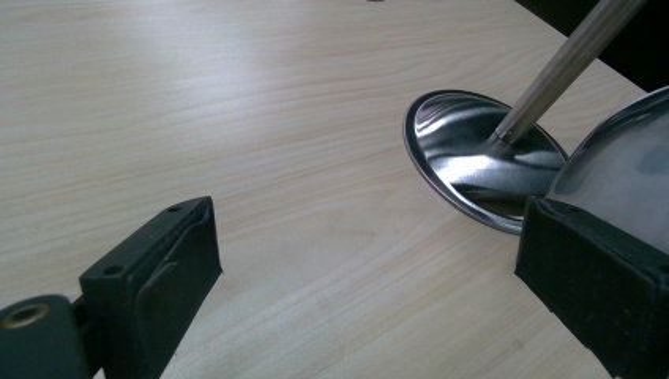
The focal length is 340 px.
Please tell me the depth of the point at 592,278 as seen from the camera. Answer in centimetres. The depth is 6.7 centimeters.
How distant is the point at 592,278 from the point at 286,343, in centimetres? About 12.4 centimeters apart.
Please report the distance between the lens and the point at 270,201. Answer in centimetres. The depth is 19.7 centimeters.
Which one is closer to the lens, the point at 204,97 or the point at 286,343, in this image? Closer: the point at 286,343
Please determine how far apart the point at 270,201 and the point at 204,97 are. Answer in centimetres. Estimated: 9.7 centimeters.
the depth at the point at 415,354, in centimetres? Close to 16.3 centimeters.
In terms of distance from the camera, does the point at 218,356 exceed the point at 407,108? Answer yes or no. No.
